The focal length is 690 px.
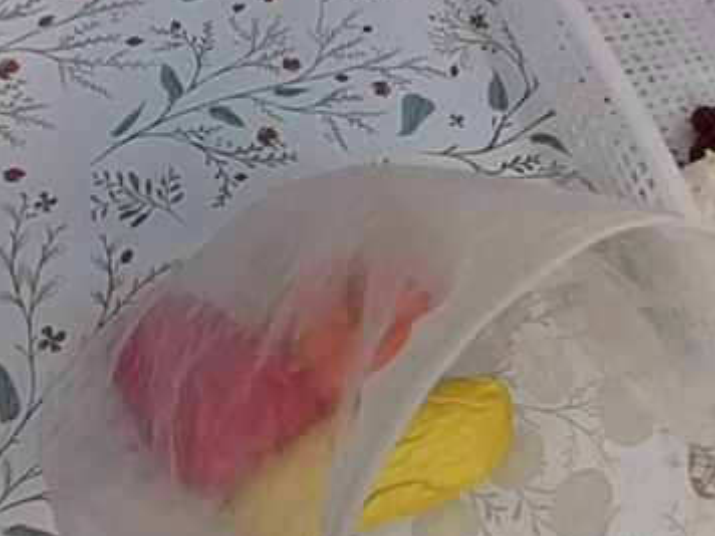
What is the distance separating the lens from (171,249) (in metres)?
0.343

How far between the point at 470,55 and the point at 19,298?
1.016 ft

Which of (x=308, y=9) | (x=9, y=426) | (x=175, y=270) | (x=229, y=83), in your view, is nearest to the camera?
(x=9, y=426)

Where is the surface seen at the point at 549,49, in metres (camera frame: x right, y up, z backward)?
(0.116, 0.130, -0.386)

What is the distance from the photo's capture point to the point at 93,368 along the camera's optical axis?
305mm

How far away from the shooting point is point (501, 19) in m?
0.444

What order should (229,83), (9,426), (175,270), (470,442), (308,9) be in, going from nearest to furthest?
(470,442)
(9,426)
(175,270)
(229,83)
(308,9)

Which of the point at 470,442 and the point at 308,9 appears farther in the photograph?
the point at 308,9

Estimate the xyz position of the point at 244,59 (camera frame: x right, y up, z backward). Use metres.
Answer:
(-0.067, 0.125, -0.392)

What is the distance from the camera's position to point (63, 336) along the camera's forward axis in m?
0.316

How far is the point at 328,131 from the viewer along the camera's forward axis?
38.5 centimetres

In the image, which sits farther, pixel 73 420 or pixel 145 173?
pixel 145 173

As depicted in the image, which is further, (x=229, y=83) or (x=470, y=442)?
(x=229, y=83)

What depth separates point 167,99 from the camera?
0.373 meters

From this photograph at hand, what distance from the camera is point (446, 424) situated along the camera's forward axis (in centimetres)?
26.0

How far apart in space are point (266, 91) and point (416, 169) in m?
0.126

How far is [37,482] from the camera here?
28.9cm

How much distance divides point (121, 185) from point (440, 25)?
0.758 ft

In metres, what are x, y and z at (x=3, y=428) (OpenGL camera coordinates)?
(-0.170, -0.079, -0.294)

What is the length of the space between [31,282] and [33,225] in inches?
1.23

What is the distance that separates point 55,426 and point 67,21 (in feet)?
0.806

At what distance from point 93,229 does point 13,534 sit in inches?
6.32

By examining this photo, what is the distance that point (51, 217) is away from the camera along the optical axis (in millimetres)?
335
